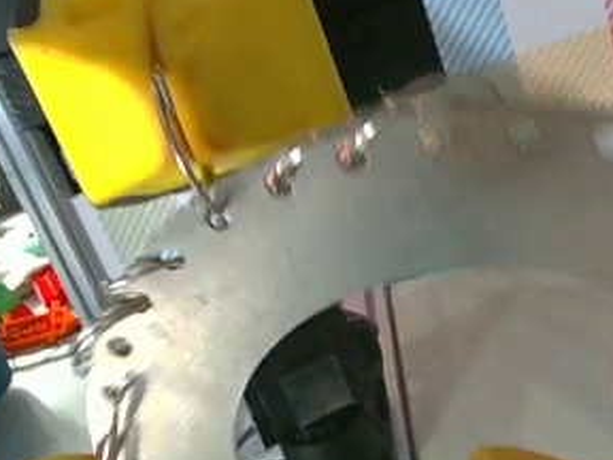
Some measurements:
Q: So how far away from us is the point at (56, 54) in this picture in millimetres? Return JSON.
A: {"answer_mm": 129}
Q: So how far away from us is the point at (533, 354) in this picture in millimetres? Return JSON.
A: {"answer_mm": 646}
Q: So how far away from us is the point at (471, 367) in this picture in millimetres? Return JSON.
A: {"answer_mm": 656}
